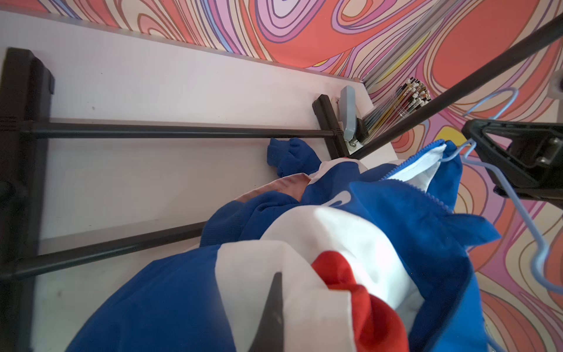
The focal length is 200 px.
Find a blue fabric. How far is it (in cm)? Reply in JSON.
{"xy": [292, 155], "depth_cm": 40.2}
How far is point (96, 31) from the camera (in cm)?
35.9
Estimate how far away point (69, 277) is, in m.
0.235
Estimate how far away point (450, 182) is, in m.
0.242
